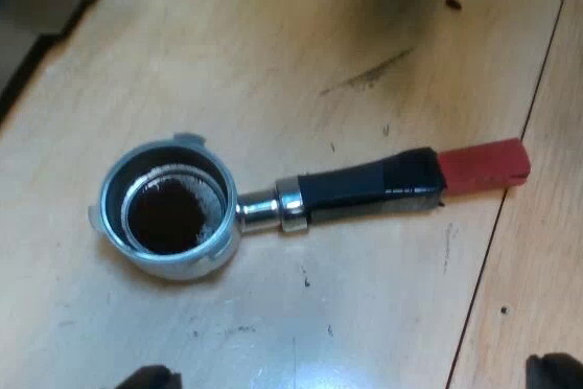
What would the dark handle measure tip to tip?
70 mm.
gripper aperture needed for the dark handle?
25 mm.
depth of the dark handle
313 mm.
